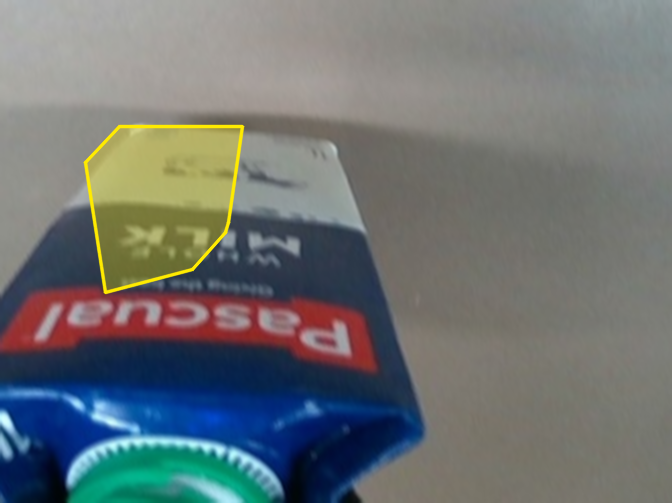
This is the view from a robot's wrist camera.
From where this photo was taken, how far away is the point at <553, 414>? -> Its depth is about 40.1 centimeters.
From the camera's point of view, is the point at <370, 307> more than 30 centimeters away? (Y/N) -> N
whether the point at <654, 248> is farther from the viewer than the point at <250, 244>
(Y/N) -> Y
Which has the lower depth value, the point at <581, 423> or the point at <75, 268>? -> The point at <75, 268> sits closer.
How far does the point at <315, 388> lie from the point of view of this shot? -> The camera is 11.2 centimeters from the point at <315, 388>.
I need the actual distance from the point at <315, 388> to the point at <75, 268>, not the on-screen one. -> Estimated: 5.5 centimeters.
